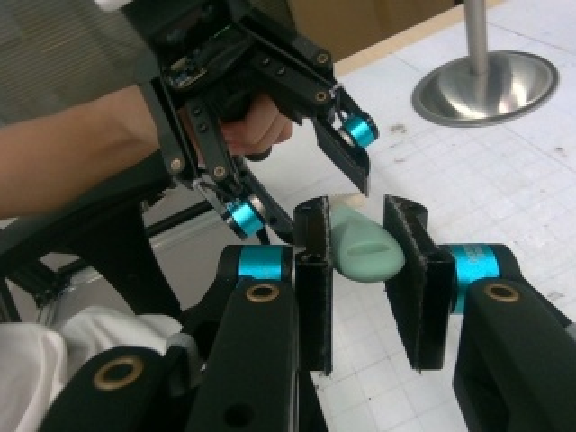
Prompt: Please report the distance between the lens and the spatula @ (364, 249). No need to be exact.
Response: 85 mm

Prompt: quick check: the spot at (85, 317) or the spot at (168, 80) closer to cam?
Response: the spot at (168, 80)

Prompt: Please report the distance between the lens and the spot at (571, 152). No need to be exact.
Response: 307 mm

